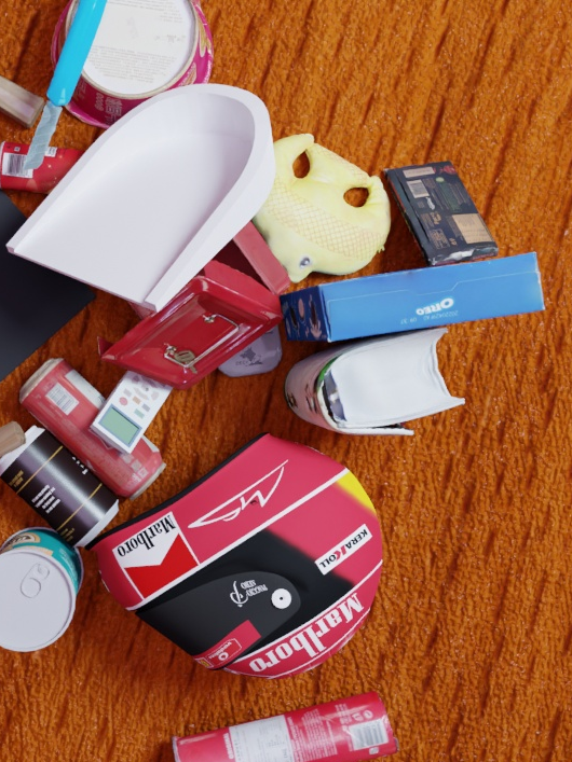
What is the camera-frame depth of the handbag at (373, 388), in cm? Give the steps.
Opposite edges: (288, 406), (442, 375)
True size across the line of sight ≈ 15.8 cm
Size in pixels = √((442 − 288)² + (406 − 375)²) = 157 px
Focal length ≈ 990 px
Distance from the camera = focal length × true size / size in pixels = 990 × 15.8 / 157 = 99.6 cm
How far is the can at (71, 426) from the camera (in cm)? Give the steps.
Opposite edges: (33, 373), (152, 483)
True size across the line of sight ≈ 17.4 cm
Size in pixels = √((152 − 33)² + (483 − 373)²) = 162 px
Distance from the camera = focal length × true size / size in pixels = 990 × 17.4 / 162 = 106.3 cm
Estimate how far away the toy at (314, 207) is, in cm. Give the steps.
Opposite edges: (301, 133), (301, 281)
True size across the line of sight ≈ 15.9 cm
Size in pixels = 281 − 133 = 148 px
Distance from the camera = focal length × true size / size in pixels = 990 × 15.9 / 148 = 106.4 cm
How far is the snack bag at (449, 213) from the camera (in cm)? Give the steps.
Opposite edges: (416, 165), (465, 261)
True size across the line of sight ≈ 11.3 cm
Size in pixels = √((465 − 416)² + (261 − 165)²) = 108 px
Distance from the camera = focal length × true size / size in pixels = 990 × 11.3 / 108 = 103.6 cm
